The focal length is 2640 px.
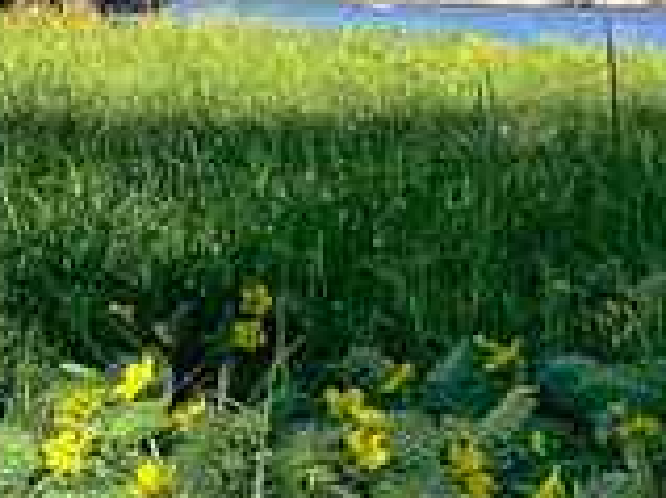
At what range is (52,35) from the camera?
803 cm

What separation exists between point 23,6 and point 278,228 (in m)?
7.24

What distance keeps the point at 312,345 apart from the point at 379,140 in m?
1.86

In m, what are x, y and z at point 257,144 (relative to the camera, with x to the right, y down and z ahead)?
(-0.12, -0.17, 4.34)

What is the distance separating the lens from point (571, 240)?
3.37 metres

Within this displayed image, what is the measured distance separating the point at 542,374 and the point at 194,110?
119 inches

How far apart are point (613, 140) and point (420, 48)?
395cm

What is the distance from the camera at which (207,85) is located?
5979mm

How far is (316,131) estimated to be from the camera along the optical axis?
4709 millimetres

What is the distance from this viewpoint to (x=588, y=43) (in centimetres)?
946

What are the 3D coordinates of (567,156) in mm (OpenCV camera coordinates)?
(366, -146, 4260)

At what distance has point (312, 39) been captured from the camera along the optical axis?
8.49 m

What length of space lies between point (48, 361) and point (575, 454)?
60 cm

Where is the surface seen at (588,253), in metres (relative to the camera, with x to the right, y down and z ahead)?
(0.31, 0.00, 3.30)

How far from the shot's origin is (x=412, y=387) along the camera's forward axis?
7.76 ft

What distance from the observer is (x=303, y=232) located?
328cm

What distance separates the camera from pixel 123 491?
1691 millimetres

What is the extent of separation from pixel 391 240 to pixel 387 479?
56.0 inches
